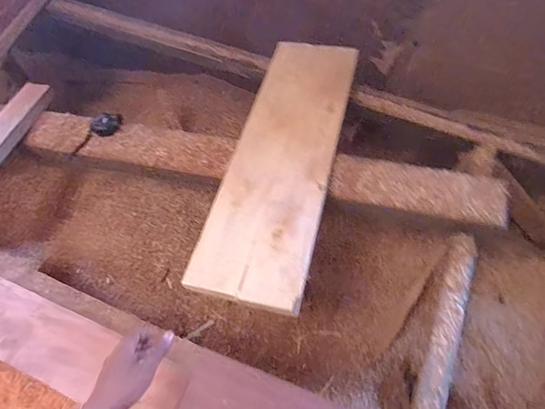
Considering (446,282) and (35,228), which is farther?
(35,228)

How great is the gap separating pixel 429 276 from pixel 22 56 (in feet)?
5.39

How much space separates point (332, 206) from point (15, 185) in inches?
40.96

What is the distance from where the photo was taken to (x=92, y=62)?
61.13 inches

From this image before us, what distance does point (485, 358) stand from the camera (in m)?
0.90

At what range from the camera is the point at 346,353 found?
40.47 inches

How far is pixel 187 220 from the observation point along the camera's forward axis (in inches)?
42.50

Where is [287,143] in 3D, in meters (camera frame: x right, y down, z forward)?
(0.035, -0.139, 0.859)

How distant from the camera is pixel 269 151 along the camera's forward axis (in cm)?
85.0

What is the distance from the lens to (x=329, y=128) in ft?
2.86

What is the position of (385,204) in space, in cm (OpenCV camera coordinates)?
(23.8, -0.1, 79.8)

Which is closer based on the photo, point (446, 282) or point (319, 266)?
point (446, 282)

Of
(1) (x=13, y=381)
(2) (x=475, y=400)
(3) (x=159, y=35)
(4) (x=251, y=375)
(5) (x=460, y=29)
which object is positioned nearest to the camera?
(4) (x=251, y=375)

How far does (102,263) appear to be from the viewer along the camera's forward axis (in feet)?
3.38

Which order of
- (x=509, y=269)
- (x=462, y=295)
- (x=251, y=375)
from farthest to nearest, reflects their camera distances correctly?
(x=509, y=269), (x=462, y=295), (x=251, y=375)

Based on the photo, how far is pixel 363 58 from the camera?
126.3 cm

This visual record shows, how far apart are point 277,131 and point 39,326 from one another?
0.63m

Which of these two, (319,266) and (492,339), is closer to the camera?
(492,339)

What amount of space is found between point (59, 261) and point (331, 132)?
0.80m

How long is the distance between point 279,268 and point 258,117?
0.38 meters

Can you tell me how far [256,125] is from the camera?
88.9cm

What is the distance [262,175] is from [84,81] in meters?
1.17

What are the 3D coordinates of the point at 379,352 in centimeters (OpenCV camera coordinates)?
(28.5, 39.3, 100.3)
